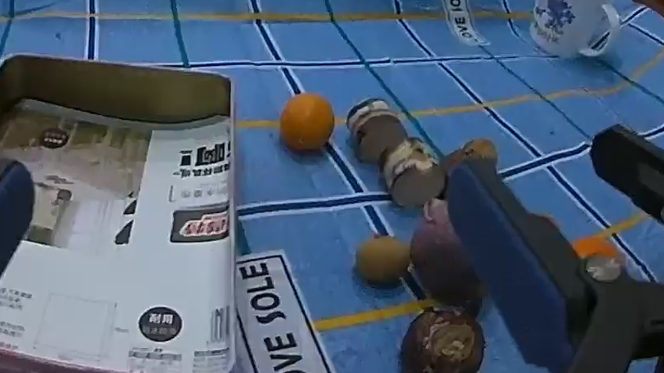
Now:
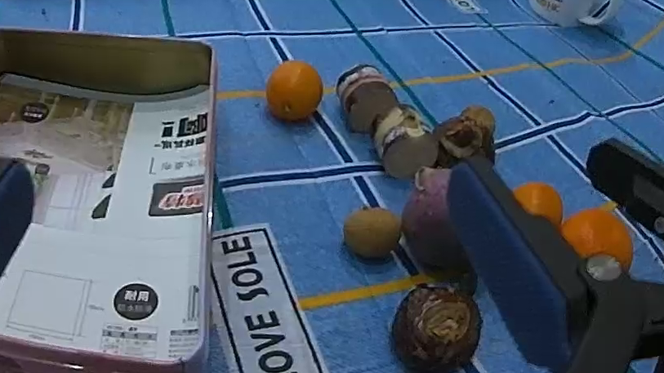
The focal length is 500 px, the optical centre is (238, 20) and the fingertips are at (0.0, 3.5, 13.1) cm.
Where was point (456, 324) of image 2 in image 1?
[462, 345]
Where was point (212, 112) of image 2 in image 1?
[230, 142]
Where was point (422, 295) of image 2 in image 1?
[430, 317]
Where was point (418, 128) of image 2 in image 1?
[426, 161]
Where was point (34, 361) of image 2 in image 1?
out of view
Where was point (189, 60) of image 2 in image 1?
[207, 91]
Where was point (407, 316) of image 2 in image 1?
[416, 337]
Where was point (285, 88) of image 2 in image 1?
[298, 120]
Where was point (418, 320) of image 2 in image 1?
[426, 341]
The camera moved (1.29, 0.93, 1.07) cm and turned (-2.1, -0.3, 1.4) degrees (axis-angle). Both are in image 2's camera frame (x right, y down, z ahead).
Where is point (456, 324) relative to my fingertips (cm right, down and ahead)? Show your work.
Match in image 1: (462, 345)
Lens distortion: too large to triangulate
Depth by eye ≈ 15.4 cm
Right of the camera ≈ 8.4 cm
Down from the camera ≈ 11.8 cm
From the fingertips = (right, down, depth) - fingertips = (8.4, 11.8, 15.4) - (0.0, 3.5, 13.1) = (8.4, 8.3, 2.3) cm
If I closed now, would that point be between the fingertips? no
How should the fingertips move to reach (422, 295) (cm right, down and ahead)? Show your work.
Match in image 1: (430, 317)
Lens distortion: too large to triangulate
Depth by eye ≈ 17.3 cm
Right of the camera ≈ 7.6 cm
Down from the camera ≈ 11.3 cm
From the fingertips = (right, down, depth) - fingertips = (7.6, 11.3, 17.3) - (0.0, 3.5, 13.1) = (7.6, 7.8, 4.2) cm
If I closed now, would that point be between the fingertips? no
